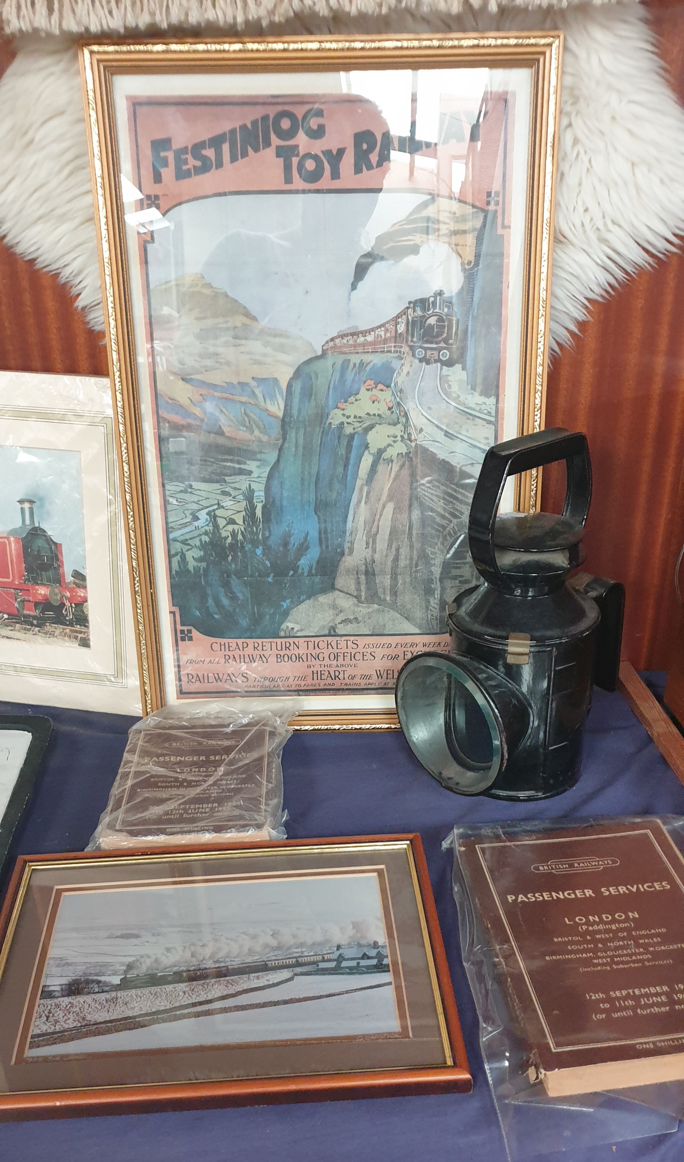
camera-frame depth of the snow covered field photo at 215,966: 90 centimetres
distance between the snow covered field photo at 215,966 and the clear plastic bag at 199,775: 21 centimetres
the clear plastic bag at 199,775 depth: 107 centimetres
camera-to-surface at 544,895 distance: 95 centimetres
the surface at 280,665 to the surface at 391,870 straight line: 28 centimetres
